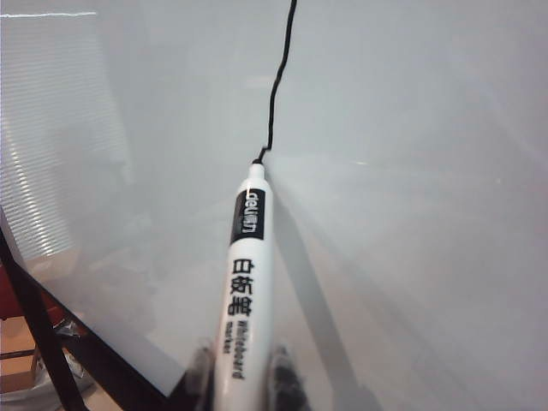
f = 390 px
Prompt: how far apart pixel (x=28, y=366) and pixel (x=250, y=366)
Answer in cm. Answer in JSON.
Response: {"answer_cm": 149.8}

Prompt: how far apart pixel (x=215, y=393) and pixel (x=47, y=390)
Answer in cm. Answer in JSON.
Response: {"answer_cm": 152.8}

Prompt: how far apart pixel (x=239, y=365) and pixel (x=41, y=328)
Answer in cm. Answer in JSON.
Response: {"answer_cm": 95.5}

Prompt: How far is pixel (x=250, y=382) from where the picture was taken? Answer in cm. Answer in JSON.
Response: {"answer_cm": 8.1}

